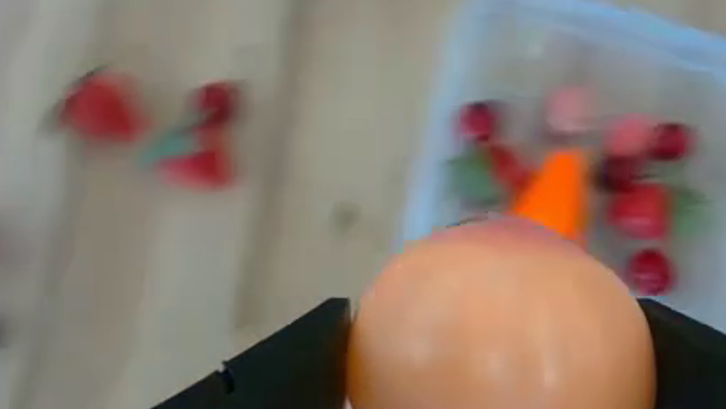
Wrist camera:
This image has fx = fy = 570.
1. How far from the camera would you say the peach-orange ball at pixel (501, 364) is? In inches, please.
3.2 inches or so.
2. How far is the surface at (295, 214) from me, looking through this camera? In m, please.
It's about 0.313 metres away.
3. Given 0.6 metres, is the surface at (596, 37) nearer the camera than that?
yes
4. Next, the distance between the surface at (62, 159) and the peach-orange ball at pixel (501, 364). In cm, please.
That's roughly 29.7 centimetres.
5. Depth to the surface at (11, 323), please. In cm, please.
It's about 30.6 centimetres away.
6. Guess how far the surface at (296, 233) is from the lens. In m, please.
0.312 metres from the camera.
